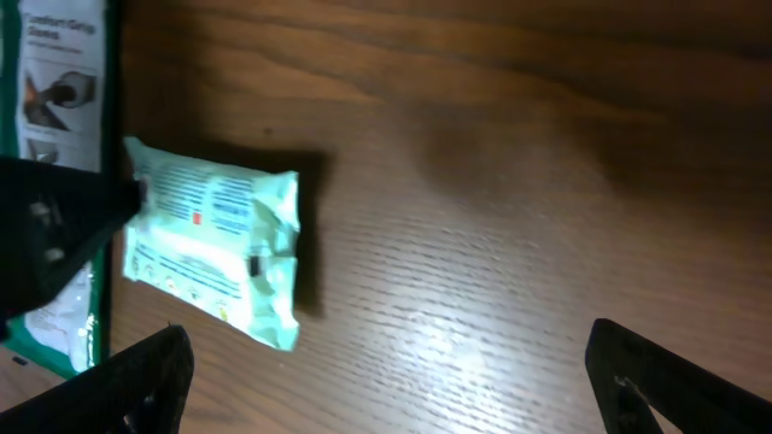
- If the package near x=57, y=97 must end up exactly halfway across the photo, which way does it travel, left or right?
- right
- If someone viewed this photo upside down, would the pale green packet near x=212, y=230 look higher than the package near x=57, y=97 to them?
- yes
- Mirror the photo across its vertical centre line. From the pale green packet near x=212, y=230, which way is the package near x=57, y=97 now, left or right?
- right
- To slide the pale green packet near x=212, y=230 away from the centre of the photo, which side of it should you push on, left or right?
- right
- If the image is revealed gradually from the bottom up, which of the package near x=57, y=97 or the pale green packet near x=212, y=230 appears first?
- the pale green packet
